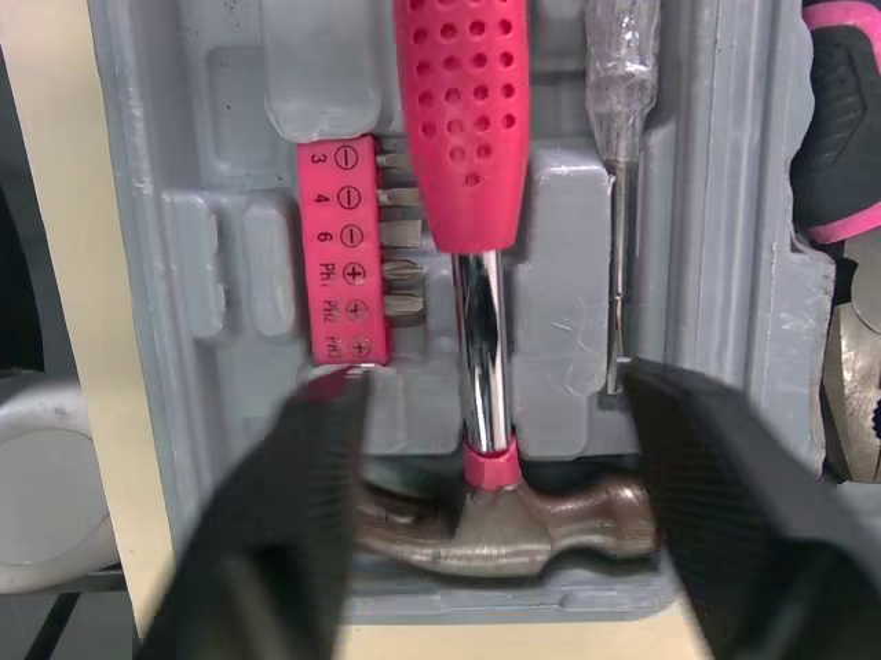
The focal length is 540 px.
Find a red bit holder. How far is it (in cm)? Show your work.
Pixel: (337, 168)
Edge pixels: (335, 141), (350, 363)
Size in pixels = √((350 - 335)² + (363 - 141)²) = 223 px
Physical size ≈ 4.7 cm
Depth = focal length · physical size / size in pixels = 540 · 4.7 / 223 = 11.4 cm
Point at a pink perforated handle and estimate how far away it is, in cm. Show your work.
Pixel: (463, 48)
Edge pixels: (408, 127), (528, 124)
Size in pixels = √((528 - 408)² + (127 - 124)²) = 120 px
Physical size ≈ 2.2 cm
Depth = focal length · physical size / size in pixels = 540 · 2.2 / 120 = 9.9 cm
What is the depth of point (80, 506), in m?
0.221
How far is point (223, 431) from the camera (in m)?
0.130
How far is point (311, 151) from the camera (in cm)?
11.0
